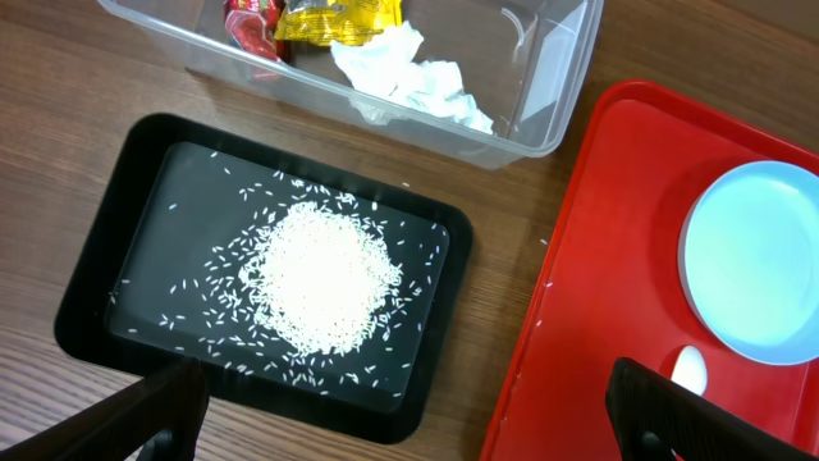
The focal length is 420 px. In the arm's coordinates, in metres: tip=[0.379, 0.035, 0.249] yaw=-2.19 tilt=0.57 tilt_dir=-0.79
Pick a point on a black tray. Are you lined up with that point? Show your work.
Black tray: at (90, 307)
Where the gripper would land: (375, 303)
Offset right in the image ~ -0.211 m
Offset up in the image ~ -0.003 m
Image right, in the arm's axes = (cos(yaw), sin(yaw)) = (cos(-2.19), sin(-2.19)) = (-0.580, -0.814)
Image up, in the arm's axes = (-sin(yaw), cos(yaw)) = (0.814, -0.580)
Move = offset right * image right + offset up * image up = -0.211 * (-0.580, -0.814) + (-0.003) * (0.814, -0.580) = (0.120, 0.173) m
Target = tip + move = (0.379, 0.035) + (0.120, 0.173) = (0.499, 0.208) m
Length of the move = sqrt(0.120**2 + 0.173**2) = 0.211 m
Lined up (within 0.02 m)? 0.211 >= 0.02, so no
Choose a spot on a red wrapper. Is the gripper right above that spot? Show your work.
Red wrapper: at (250, 19)
Where the gripper would land: (375, 303)
Offset right in the image ~ -0.101 m
Offset up in the image ~ 0.216 m
Image right, in the arm's axes = (cos(yaw), sin(yaw)) = (cos(-2.19), sin(-2.19)) = (-0.580, -0.814)
Image up, in the arm's axes = (-sin(yaw), cos(yaw)) = (0.814, -0.580)
Move = offset right * image right + offset up * image up = -0.101 * (-0.580, -0.814) + 0.216 * (0.814, -0.580) = (0.234, -0.043) m
Target = tip + move = (0.379, 0.035) + (0.234, -0.043) = (0.613, -0.008) m
Length of the move = sqrt(0.234**2 + (-0.043)**2) = 0.238 m
Lined up (within 0.02 m)? 0.238 >= 0.02, so no
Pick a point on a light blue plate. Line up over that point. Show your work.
Light blue plate: at (755, 263)
Where the gripper would land: (375, 303)
Offset right in the image ~ 0.361 m
Offset up in the image ~ 0.038 m
Image right, in the arm's axes = (cos(yaw), sin(yaw)) = (cos(-2.19), sin(-2.19)) = (-0.580, -0.814)
Image up, in the arm's axes = (-sin(yaw), cos(yaw)) = (0.814, -0.580)
Move = offset right * image right + offset up * image up = 0.361 * (-0.580, -0.814) + 0.038 * (0.814, -0.580) = (-0.178, -0.316) m
Target = tip + move = (0.379, 0.035) + (-0.178, -0.316) = (0.201, -0.281) m
Length of the move = sqrt((-0.178)**2 + (-0.316)**2) = 0.363 m
Lined up already (within 0.02 m)? 0.363 >= 0.02, so no
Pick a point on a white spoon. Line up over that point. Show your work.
White spoon: at (689, 372)
Where the gripper would land: (375, 303)
Offset right in the image ~ 0.281 m
Offset up in the image ~ -0.060 m
Image right, in the arm's axes = (cos(yaw), sin(yaw)) = (cos(-2.19), sin(-2.19)) = (-0.580, -0.814)
Image up, in the arm's axes = (-sin(yaw), cos(yaw)) = (0.814, -0.580)
Move = offset right * image right + offset up * image up = 0.281 * (-0.580, -0.814) + (-0.060) * (0.814, -0.580) = (-0.212, -0.194) m
Target = tip + move = (0.379, 0.035) + (-0.212, -0.194) = (0.167, -0.159) m
Length of the move = sqrt((-0.212)**2 + (-0.194)**2) = 0.287 m
Lined up already (within 0.02 m)? 0.287 >= 0.02, so no
